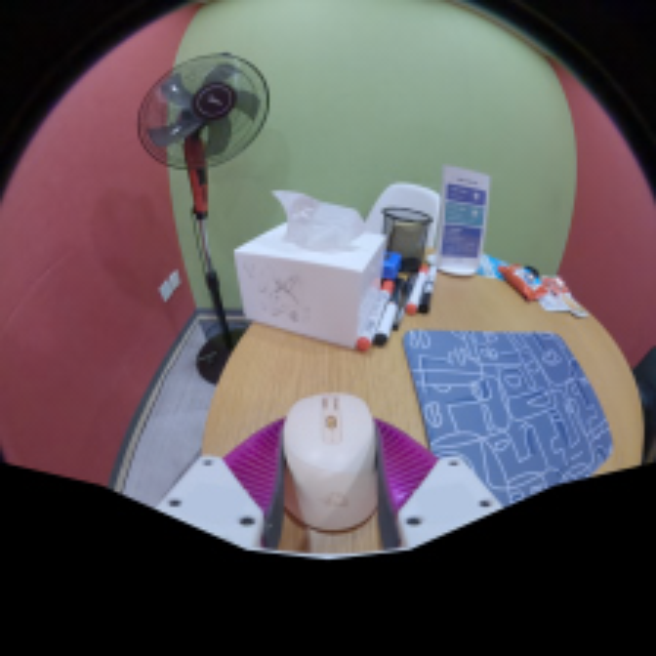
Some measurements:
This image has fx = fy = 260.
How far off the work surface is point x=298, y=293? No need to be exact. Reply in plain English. Its height is 6 centimeters.
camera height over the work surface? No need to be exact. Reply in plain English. The camera is at 19 centimeters.
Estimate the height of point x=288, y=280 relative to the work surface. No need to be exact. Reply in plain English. Its height is 7 centimeters.
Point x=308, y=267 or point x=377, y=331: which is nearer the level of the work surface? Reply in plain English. It's point x=377, y=331.
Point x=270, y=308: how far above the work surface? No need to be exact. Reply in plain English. Its height is 3 centimeters.
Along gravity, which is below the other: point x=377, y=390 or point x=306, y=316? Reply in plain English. It's point x=377, y=390.
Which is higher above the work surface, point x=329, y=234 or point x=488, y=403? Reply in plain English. Point x=329, y=234 is higher.
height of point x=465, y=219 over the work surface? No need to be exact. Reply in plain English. Its height is 11 centimeters.
